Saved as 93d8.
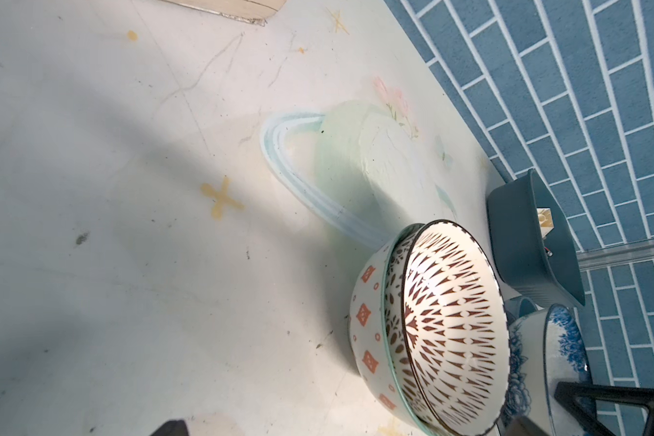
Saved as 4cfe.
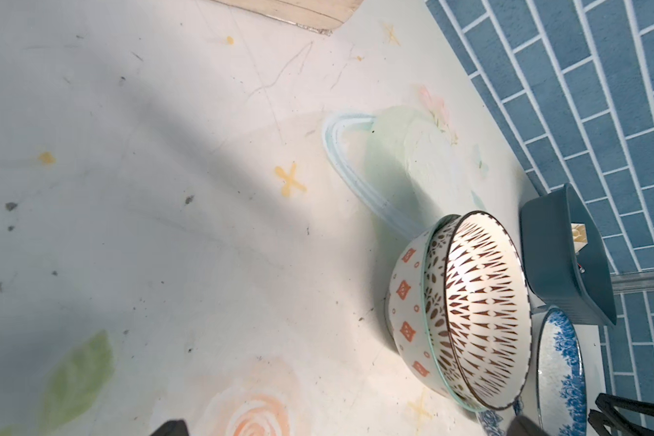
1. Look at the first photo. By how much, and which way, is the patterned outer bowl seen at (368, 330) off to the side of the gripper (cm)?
right by 1.2
